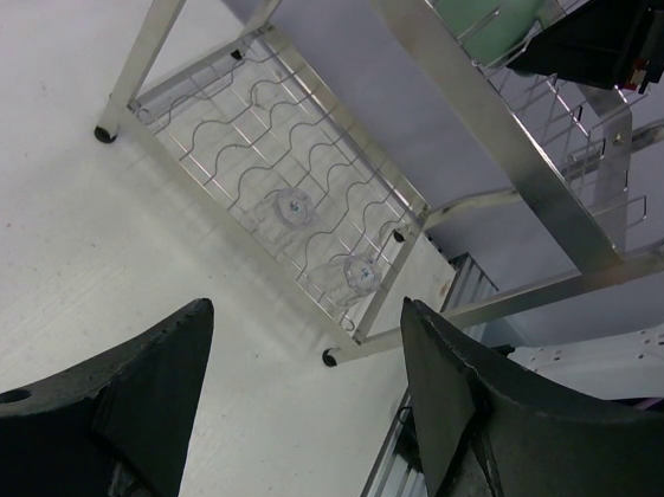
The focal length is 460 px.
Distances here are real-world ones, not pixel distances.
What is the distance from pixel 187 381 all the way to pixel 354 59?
0.697 m

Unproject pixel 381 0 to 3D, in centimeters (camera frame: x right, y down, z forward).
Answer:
(3.1, -15.4, 28.6)

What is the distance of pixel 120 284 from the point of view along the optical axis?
1.548 ft

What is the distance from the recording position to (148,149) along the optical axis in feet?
1.598

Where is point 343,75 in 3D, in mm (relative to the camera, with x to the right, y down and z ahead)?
(19, -283, 752)

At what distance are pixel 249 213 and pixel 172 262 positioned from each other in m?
0.102

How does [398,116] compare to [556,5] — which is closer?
[556,5]

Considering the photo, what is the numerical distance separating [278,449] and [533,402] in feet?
1.642

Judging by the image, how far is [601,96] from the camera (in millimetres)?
488

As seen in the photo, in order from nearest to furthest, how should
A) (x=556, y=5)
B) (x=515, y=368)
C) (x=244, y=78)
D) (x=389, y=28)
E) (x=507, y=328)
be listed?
(x=515, y=368)
(x=389, y=28)
(x=556, y=5)
(x=244, y=78)
(x=507, y=328)

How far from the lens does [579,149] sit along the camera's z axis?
0.483 metres

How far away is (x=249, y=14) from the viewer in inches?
28.90

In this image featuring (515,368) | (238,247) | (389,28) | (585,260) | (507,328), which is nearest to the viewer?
(515,368)

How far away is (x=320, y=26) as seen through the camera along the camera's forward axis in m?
0.719

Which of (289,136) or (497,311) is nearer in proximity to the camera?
(497,311)

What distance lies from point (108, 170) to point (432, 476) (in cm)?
50.1

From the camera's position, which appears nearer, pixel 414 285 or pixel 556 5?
pixel 556 5

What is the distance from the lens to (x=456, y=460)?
0.291ft

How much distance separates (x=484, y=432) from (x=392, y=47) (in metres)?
0.702

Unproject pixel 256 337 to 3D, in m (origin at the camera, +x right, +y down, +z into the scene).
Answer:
(-0.090, 0.106, 0.546)

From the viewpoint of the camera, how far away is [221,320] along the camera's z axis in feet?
1.730

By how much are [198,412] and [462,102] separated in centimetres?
38.9

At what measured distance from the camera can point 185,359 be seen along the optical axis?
0.119 meters
